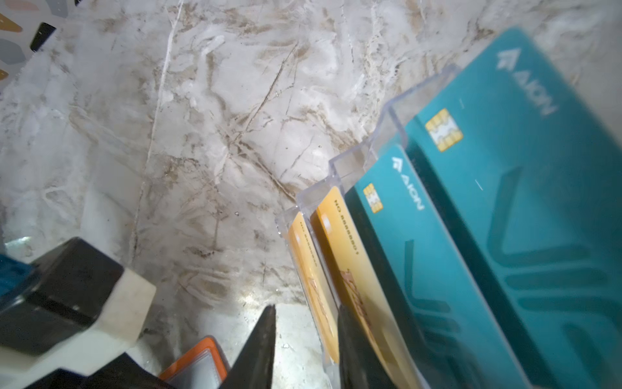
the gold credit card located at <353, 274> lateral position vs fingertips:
Right by 2 centimetres
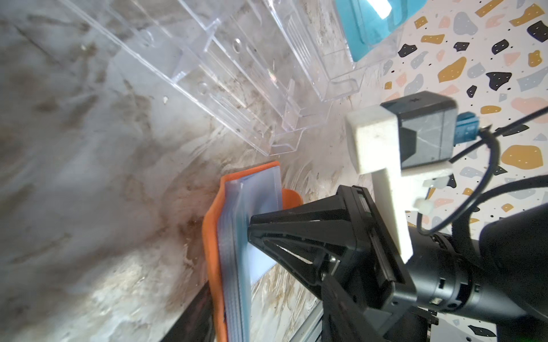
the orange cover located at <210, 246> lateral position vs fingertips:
Left by 3 centimetres
